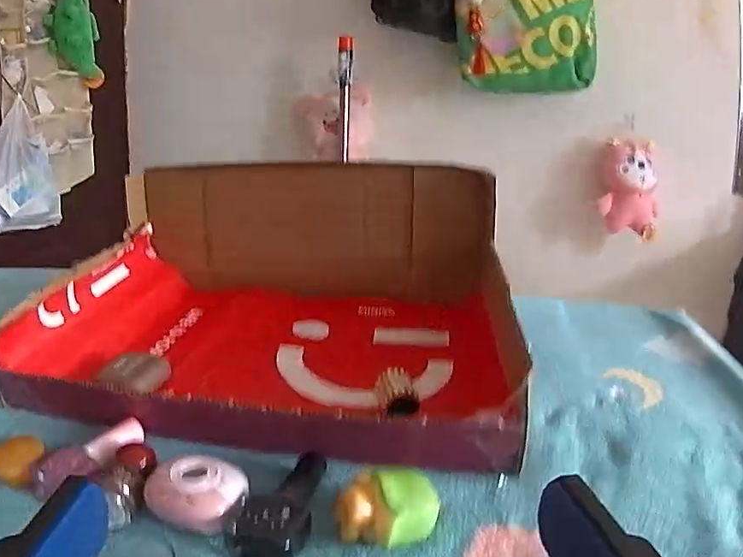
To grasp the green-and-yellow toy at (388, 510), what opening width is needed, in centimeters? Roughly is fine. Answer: Just about 5 centimeters.
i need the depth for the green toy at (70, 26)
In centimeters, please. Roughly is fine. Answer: Somewhere near 99 centimeters.
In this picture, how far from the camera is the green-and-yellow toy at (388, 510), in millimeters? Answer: The camera is 226 millimeters from the green-and-yellow toy at (388, 510).
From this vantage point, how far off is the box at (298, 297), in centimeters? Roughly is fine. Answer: Approximately 53 centimeters.
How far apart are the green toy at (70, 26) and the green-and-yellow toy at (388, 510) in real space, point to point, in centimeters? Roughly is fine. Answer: It's about 127 centimeters.
